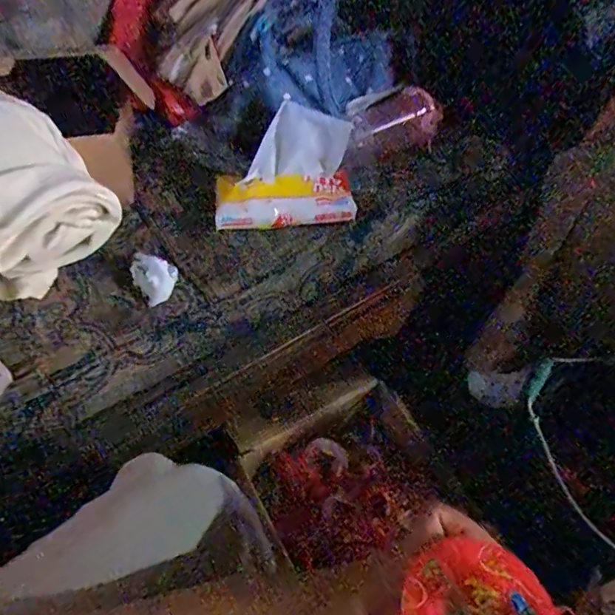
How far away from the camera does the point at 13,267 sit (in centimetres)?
51.8

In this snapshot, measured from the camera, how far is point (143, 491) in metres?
0.348

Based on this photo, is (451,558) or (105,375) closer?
(451,558)

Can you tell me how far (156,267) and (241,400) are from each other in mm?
187

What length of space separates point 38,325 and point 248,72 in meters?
0.470

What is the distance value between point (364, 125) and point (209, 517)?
57.6cm

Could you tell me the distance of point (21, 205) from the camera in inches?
19.15

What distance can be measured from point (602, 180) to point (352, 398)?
1.417ft

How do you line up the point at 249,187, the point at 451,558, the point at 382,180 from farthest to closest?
the point at 382,180 > the point at 249,187 > the point at 451,558

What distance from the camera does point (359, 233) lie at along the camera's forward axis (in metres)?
0.642

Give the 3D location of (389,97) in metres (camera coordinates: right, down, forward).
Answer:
(0.123, -0.313, 0.745)

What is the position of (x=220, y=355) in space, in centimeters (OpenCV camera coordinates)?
(-9.8, 5.4, 56.8)

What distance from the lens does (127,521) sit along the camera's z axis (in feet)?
1.086

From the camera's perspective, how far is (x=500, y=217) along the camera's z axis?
0.693 m

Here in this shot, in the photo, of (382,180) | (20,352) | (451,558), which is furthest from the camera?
(382,180)

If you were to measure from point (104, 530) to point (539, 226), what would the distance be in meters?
0.612

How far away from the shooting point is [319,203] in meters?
0.630

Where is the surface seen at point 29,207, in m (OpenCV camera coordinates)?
(-0.271, -0.097, 0.488)

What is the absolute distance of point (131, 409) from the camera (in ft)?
1.740

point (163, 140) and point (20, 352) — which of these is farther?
point (163, 140)

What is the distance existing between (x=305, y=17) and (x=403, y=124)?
0.207m

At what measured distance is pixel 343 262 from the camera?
0.636m
